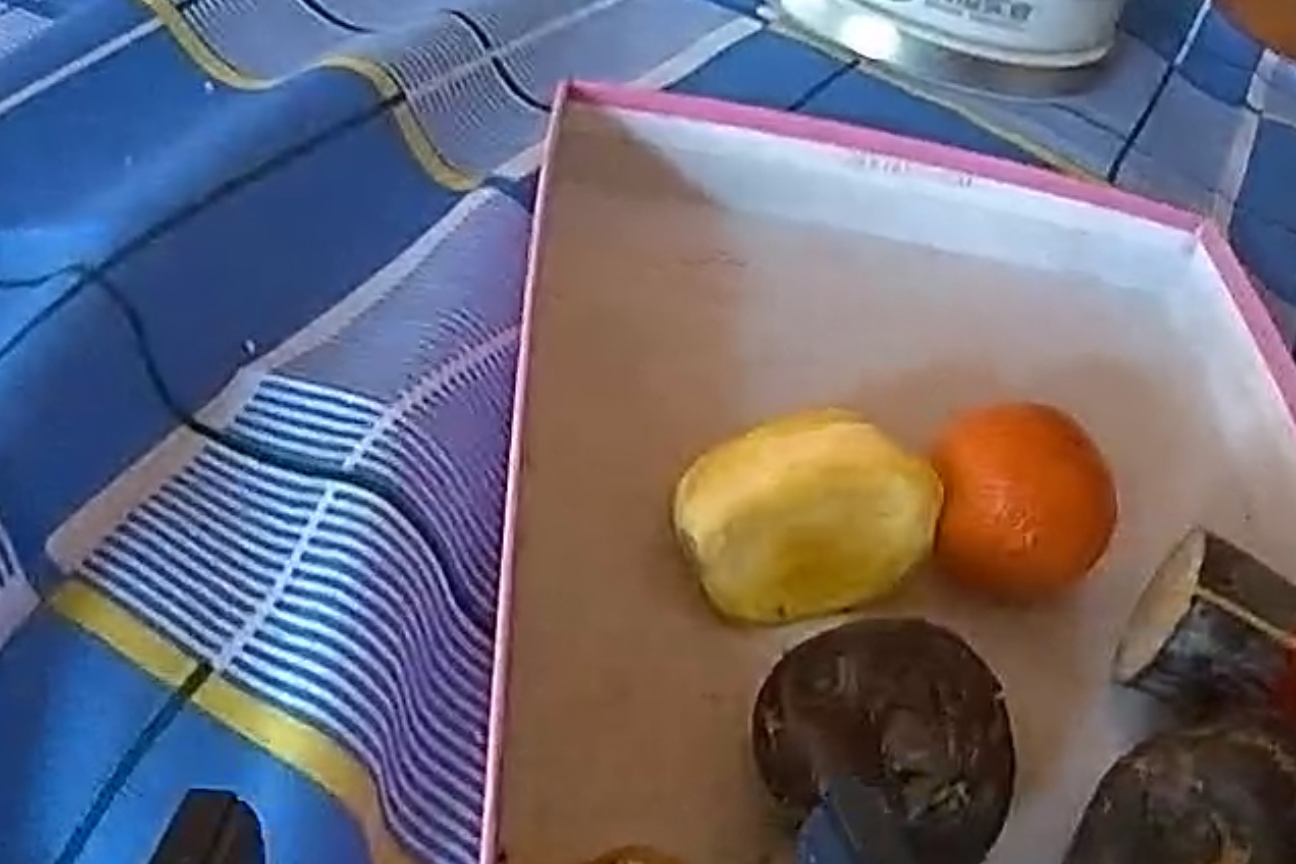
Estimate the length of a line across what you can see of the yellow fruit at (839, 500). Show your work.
Physical size: about 4.7 cm
Edge pixels: (693, 570), (923, 461)
Apparent size = sqrt((923 - 693)^2 + (570 - 461)^2) = 255 px
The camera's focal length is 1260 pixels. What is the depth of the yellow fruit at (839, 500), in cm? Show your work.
Depth = focal length * physical size / apparent size = 1260 * 4.7 / 255 = 23.2 cm
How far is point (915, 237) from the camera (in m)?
0.318
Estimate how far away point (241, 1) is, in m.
0.354
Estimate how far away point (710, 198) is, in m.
0.315
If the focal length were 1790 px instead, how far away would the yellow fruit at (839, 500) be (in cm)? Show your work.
Depth = focal length * physical size / apparent size = 1790 * 4.7 / 255 = 33.0 cm
